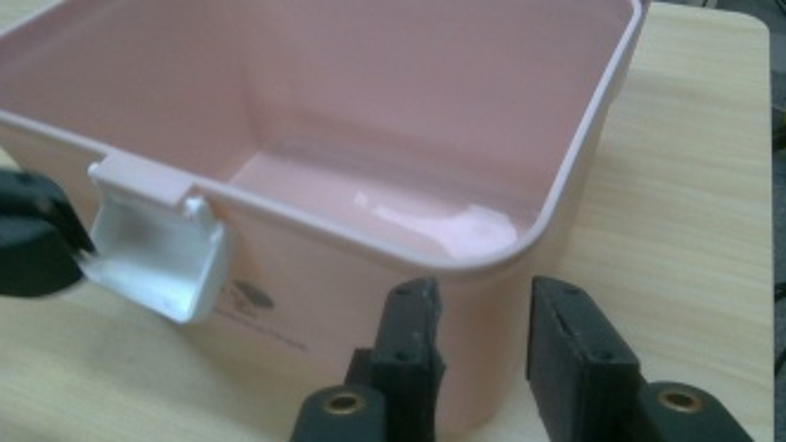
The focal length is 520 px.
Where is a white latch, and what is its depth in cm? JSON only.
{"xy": [157, 255], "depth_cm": 16.1}
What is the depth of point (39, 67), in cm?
20.4
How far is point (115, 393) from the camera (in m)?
0.25
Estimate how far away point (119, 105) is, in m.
0.24
